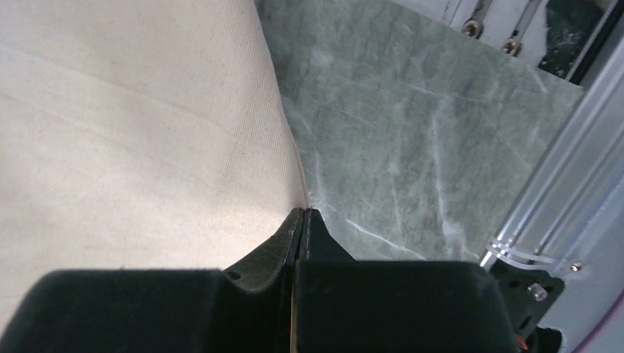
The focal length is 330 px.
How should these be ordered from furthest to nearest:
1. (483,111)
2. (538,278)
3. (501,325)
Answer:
(538,278), (483,111), (501,325)

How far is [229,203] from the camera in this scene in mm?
176

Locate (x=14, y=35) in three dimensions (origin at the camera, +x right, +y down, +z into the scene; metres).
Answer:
(-0.121, -0.057, 0.133)

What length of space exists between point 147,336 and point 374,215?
17.7cm

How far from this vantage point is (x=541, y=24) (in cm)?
18.0

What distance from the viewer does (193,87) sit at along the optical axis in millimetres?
150

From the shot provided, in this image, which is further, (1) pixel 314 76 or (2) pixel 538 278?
(2) pixel 538 278

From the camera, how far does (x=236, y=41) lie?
14.3cm

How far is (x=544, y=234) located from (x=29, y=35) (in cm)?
31.6

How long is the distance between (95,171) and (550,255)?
0.304m

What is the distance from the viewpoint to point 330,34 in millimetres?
151

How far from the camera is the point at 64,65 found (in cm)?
14.1

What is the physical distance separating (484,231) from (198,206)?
187mm

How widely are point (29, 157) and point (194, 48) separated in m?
0.095

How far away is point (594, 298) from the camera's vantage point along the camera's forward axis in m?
0.273

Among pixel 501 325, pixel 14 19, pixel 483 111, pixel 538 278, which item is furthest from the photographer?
pixel 538 278

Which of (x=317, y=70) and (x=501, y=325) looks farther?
(x=317, y=70)

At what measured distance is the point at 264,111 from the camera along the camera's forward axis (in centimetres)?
15.7

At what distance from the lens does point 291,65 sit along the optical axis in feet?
0.505

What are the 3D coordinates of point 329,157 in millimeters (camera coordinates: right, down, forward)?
(10, -11, 177)

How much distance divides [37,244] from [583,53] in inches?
12.81

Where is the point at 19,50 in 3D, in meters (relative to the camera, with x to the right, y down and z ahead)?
(-0.121, -0.052, 0.136)

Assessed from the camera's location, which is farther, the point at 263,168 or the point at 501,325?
the point at 263,168
